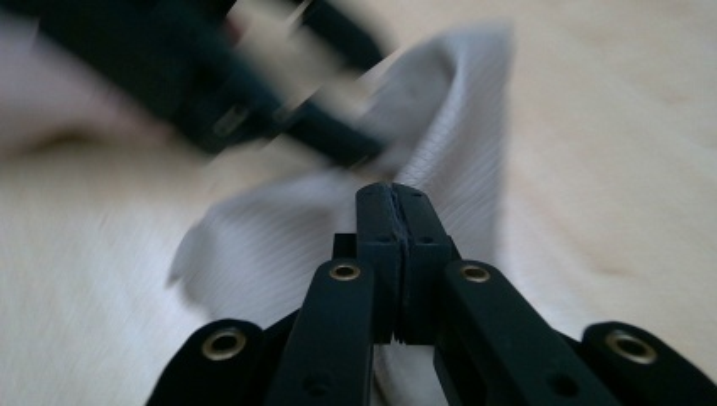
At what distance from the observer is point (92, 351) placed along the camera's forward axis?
0.135 metres

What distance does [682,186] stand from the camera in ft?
0.575

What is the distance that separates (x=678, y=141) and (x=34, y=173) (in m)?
0.312

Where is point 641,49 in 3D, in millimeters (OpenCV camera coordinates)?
(167, -90, 215)

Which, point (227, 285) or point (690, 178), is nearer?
point (227, 285)

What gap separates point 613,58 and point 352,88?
0.153m

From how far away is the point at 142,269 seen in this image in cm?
14.8

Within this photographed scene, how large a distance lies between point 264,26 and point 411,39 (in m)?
0.085

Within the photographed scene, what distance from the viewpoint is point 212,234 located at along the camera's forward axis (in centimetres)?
13.7

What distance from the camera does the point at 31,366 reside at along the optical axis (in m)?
0.132

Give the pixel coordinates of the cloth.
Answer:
[457, 153]

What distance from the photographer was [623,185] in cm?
17.4

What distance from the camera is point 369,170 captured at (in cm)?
16.1

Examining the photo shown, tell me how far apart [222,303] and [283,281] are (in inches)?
0.91

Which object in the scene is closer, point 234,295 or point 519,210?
point 234,295

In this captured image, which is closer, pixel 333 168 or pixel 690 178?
pixel 333 168

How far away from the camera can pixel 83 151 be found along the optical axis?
0.561 feet

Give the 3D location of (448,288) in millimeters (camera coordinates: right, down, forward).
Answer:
(17, 16, 68)
